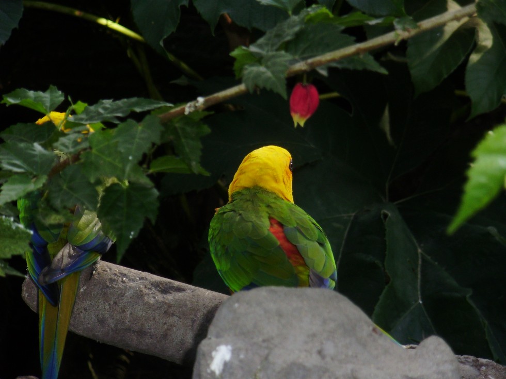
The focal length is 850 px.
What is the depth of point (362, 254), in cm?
138.2
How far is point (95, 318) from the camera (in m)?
1.10
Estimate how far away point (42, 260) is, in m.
1.07
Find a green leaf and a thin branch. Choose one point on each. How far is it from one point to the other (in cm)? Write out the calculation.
Green leaf: at (329, 43), depth ≈ 74.5 cm
Thin branch: at (328, 58), depth ≈ 74.8 cm
Gap in the image plane ≈ 1.2 cm
Depth gap = 74.8 - 74.5 = 0.3 cm
Total distance = √(gap in the image plane² + depth gap²) = √(1.2² + 0.3²) = 1.2 cm
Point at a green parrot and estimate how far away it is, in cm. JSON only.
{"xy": [268, 229], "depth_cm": 99.1}
